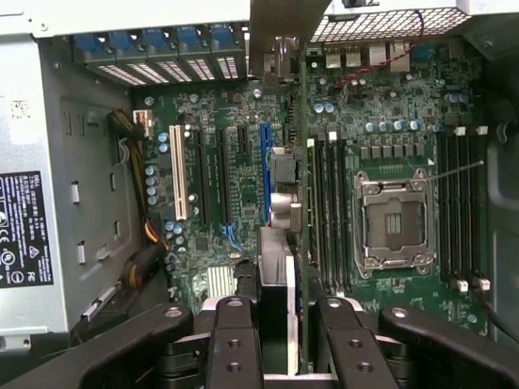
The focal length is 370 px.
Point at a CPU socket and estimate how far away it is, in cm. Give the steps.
Position in the image: (393, 218)
Edge pixels: (391, 181), (395, 269)
Apparent span = sqrt((395 - 391)**2 + (269 - 181)**2) = 88 px
Actual span ~ 8.3 cm
Depth = focal length * actual span / apparent span = 370 * 8.3 / 88 = 34.9 cm
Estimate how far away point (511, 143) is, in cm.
31.7
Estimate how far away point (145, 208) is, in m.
0.342
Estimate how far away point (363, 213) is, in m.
0.347
